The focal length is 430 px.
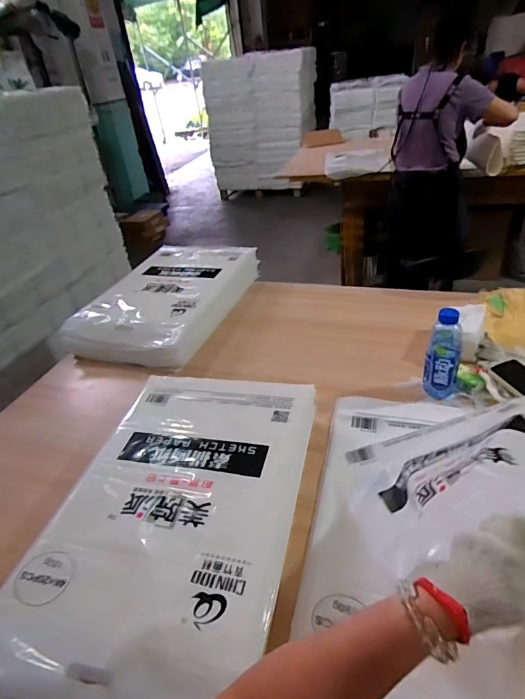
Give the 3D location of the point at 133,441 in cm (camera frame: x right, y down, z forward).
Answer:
(-25.0, 17.8, 82.9)

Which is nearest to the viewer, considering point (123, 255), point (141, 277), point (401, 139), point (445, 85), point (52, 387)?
point (52, 387)

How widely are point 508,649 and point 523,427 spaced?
318 mm

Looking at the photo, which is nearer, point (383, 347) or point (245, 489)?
point (245, 489)

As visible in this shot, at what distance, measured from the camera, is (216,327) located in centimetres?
123.2

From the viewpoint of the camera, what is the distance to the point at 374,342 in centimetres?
111.3

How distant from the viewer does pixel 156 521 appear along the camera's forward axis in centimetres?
67.2

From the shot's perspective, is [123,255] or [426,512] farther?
[123,255]

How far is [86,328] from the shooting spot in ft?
3.620

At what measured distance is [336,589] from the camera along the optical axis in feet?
2.005

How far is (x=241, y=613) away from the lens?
0.561 meters

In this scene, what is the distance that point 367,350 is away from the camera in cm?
109.3

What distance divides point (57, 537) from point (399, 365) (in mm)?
792

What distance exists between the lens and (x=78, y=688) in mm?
527

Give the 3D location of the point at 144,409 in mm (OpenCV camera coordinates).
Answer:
(-247, 126, 893)

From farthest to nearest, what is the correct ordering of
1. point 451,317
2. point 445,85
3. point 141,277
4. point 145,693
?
point 445,85 → point 141,277 → point 451,317 → point 145,693

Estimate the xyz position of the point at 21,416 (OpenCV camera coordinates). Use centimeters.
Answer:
(-56.6, 15.7, 100.1)

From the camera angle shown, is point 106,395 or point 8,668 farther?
point 106,395

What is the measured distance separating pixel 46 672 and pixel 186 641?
0.180m

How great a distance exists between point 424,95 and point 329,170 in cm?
63.3

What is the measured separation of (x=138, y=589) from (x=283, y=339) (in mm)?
714

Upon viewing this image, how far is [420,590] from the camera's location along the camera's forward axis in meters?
0.331

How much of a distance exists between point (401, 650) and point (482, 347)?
846mm
